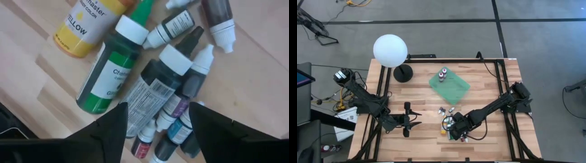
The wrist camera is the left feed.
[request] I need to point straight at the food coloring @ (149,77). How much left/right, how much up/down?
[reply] Translate 0.3 in to the left and 0.6 in up.
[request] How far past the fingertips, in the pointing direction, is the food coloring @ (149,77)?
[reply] 0.8 in ahead.
